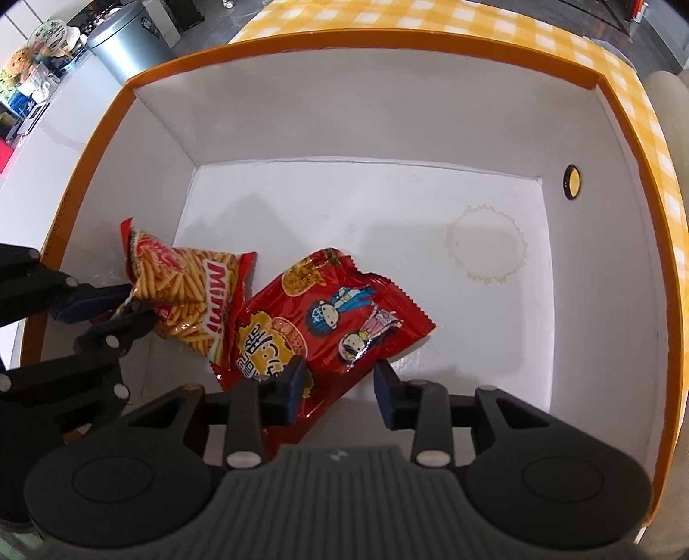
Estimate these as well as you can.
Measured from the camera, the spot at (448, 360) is 18.8 centimeters away.
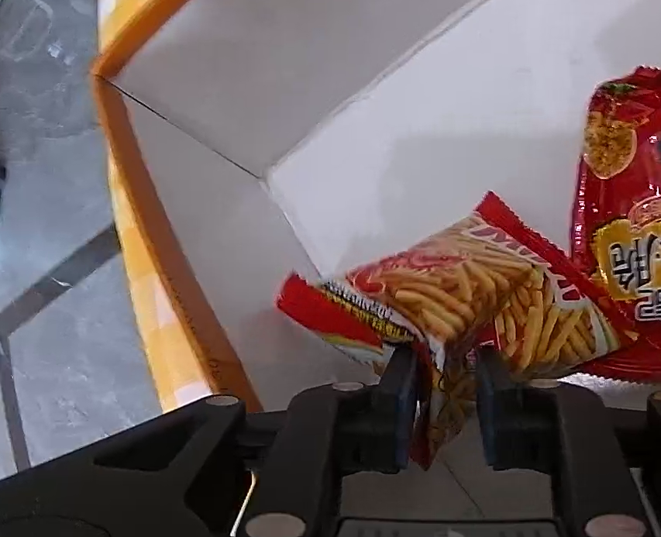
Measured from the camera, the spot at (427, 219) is 23.8 centimeters away.
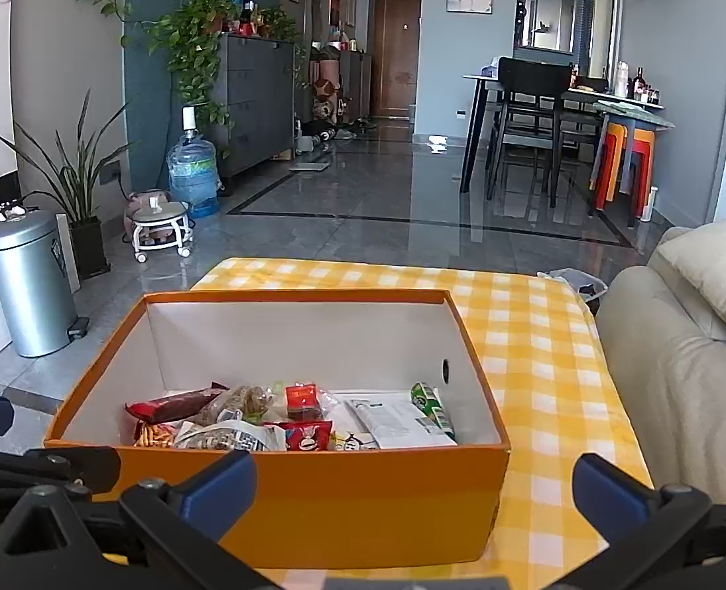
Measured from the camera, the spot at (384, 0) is 518.9 centimeters away.
